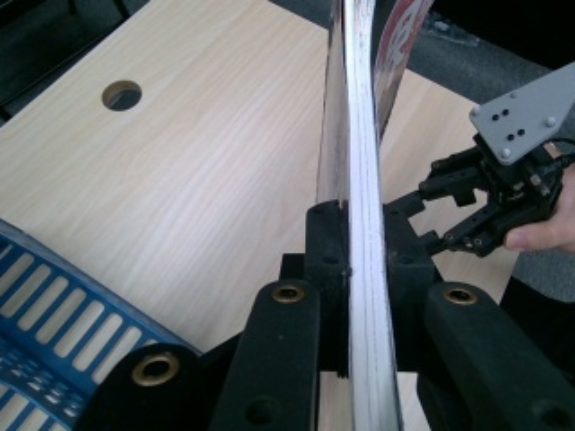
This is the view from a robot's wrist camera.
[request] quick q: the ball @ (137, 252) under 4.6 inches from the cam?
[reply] I don't see any ball in this image.
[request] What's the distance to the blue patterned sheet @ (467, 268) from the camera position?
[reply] This photo doesn't show any blue patterned sheet.
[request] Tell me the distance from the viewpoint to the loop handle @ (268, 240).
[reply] I'd need a view that shows the loop handle, and this one doesn't.
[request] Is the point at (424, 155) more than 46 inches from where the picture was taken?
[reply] no
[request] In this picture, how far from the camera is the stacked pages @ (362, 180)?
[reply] Its depth is about 3.4 inches.
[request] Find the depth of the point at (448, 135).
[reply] It's roughly 19.0 inches from the lens.
